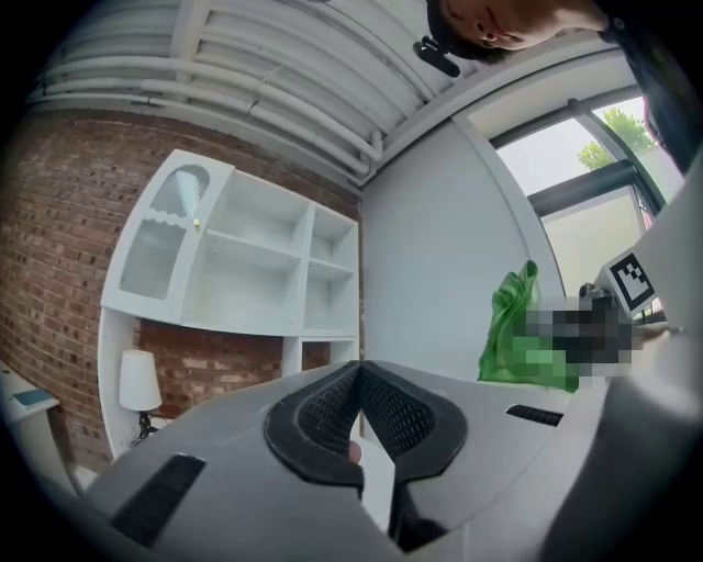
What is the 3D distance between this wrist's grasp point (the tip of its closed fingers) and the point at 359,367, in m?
0.011

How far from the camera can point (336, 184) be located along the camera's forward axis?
1.431 m

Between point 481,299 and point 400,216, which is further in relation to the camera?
point 400,216

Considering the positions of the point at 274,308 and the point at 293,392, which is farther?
the point at 274,308

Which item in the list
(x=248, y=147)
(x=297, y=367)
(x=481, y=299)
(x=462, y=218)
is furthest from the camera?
(x=248, y=147)

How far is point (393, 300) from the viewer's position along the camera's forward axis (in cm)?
107.9

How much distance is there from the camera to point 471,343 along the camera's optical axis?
667mm

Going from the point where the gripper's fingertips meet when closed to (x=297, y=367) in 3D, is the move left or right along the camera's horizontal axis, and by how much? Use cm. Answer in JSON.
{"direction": "left", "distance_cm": 23.6}

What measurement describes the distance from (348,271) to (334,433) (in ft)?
2.628

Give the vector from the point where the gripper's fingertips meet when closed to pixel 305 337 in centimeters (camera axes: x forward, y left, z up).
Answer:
(52.5, 20.5, -18.1)

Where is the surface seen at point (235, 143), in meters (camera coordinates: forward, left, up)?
(0.852, 0.875, 1.004)

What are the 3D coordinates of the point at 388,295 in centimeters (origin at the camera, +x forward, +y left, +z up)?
(112.1, -22.9, -11.1)

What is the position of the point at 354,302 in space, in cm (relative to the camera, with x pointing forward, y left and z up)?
(84.4, 0.3, -11.7)

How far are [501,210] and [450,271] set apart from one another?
42.4 cm

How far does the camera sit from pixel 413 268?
1012 mm

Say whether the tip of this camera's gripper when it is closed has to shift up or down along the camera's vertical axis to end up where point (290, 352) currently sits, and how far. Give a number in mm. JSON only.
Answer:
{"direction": "down", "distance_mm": 271}

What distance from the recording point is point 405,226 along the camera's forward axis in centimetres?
112.0

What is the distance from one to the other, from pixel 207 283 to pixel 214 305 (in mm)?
106

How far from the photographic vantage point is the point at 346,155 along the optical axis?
111.8 cm

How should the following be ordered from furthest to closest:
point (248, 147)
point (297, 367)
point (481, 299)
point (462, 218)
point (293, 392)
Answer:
point (248, 147) → point (462, 218) → point (481, 299) → point (297, 367) → point (293, 392)

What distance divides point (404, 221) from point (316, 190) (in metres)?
0.756

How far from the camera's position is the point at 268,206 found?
2.596 feet

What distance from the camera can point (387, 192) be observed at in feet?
4.383

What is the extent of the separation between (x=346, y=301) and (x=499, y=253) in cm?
80.9

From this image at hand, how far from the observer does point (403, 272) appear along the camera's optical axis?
1063mm

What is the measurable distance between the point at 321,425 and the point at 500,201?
1078mm
